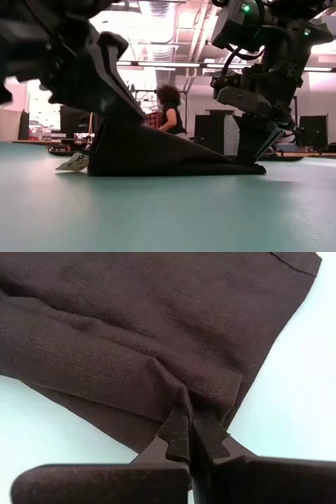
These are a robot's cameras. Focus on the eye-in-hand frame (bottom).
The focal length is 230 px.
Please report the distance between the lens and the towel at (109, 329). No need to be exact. Close to 0.12 meters.
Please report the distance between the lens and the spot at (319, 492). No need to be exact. Close to 0.04 meters.
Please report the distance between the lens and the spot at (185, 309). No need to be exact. Close to 0.12 meters.
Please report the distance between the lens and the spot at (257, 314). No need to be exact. Close to 0.12 meters.
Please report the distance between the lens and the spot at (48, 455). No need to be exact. Close to 0.12 meters.
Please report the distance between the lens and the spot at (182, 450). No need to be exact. Close to 0.07 meters.
